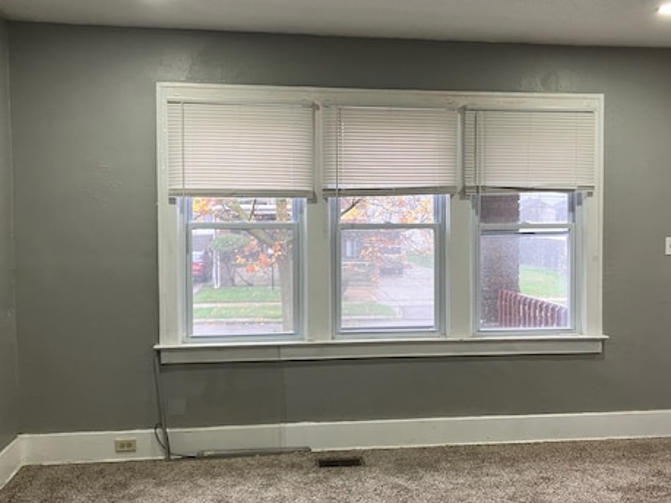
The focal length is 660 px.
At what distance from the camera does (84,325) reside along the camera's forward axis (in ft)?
12.2

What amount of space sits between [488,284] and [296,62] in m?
1.76

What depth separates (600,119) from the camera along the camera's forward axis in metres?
3.96

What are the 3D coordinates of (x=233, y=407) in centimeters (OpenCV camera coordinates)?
(-59, 90, 383)

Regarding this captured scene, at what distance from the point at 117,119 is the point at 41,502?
6.58 ft

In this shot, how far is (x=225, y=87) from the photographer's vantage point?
3736mm

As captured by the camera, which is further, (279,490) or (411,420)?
(411,420)

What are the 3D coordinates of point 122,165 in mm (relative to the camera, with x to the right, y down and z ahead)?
(-1182, -475, 3717)

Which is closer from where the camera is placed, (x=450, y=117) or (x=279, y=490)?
(x=279, y=490)

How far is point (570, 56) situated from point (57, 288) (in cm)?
330

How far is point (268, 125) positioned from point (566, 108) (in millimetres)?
1801

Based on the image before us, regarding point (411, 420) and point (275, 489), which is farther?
point (411, 420)

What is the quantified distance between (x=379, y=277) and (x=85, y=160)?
179 centimetres

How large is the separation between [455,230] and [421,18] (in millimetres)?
1229

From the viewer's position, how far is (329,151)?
3819 millimetres

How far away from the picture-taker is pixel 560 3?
3.20 meters

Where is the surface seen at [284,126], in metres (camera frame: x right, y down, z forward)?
(-0.29, -0.71, 3.77)

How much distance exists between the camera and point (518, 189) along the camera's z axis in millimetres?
3913

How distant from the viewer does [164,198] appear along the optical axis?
3719mm

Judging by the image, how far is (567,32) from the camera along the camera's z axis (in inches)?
145

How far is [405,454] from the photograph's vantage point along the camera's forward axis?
377cm
